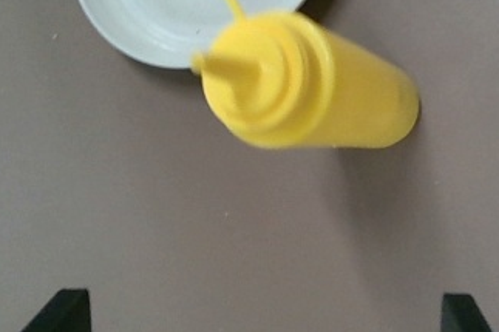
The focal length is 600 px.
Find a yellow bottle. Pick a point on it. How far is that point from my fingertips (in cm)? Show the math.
Where the fingertips would meet: pixel (271, 306), depth ≈ 16.4 cm
Yellow bottle: pixel (285, 82), depth ≈ 18.8 cm
Forward = object depth - fingertip depth = 18.8 - 16.4 = 2.4 cm
Right of the fingertips ≈ 0.3 cm
Down from the fingertips ≈ -6.2 cm
Straight-line distance = sqrt(forward^2 + right^2 + down^2) = sqrt(2.4^2 + 0.3^2 + (-6.2)^2) = 6.7 cm
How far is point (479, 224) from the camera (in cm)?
30.4
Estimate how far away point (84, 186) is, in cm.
40.3
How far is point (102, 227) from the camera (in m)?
0.393
